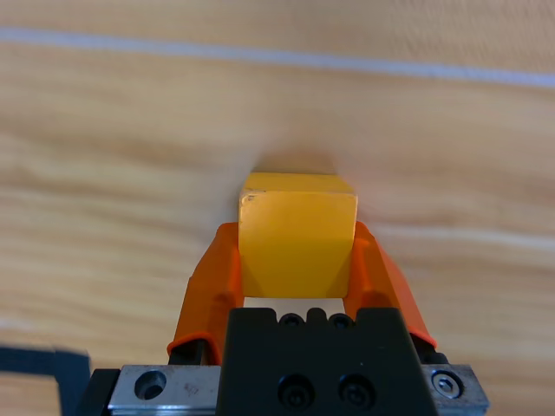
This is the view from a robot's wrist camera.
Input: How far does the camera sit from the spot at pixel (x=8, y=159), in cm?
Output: About 15.5 centimeters.
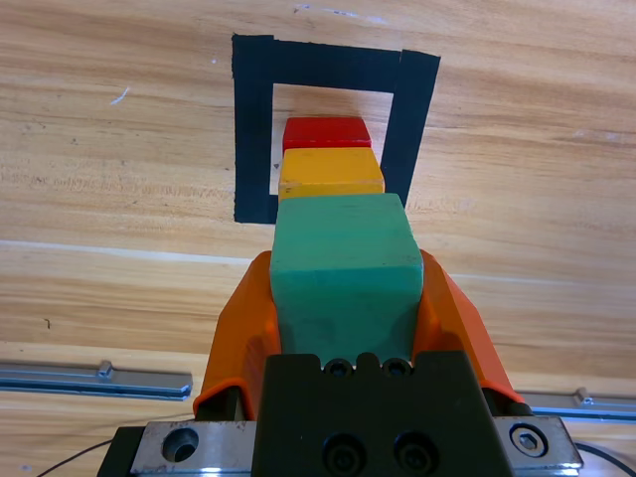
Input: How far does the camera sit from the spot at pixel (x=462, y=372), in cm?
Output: About 7.6 centimeters.
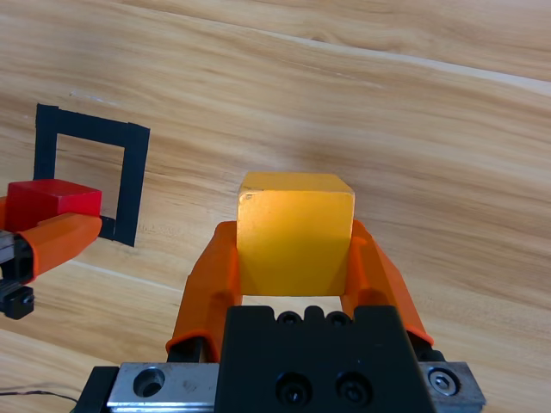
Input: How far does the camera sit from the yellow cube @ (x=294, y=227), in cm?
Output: About 12.2 centimeters.
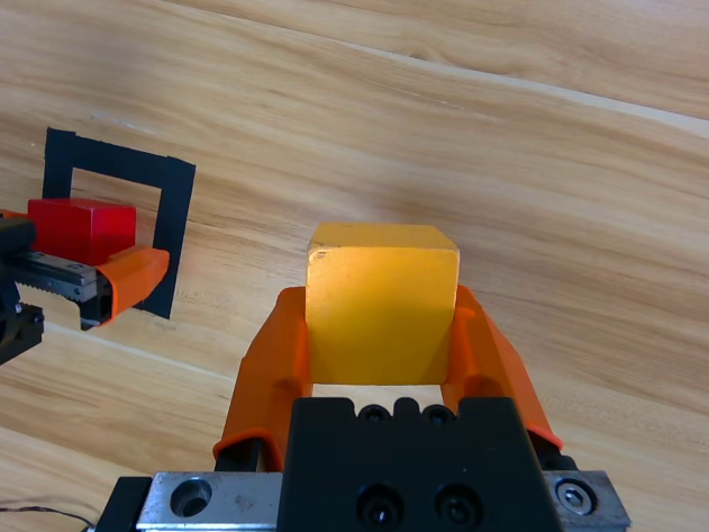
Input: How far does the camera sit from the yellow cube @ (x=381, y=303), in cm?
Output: About 12.2 centimeters.
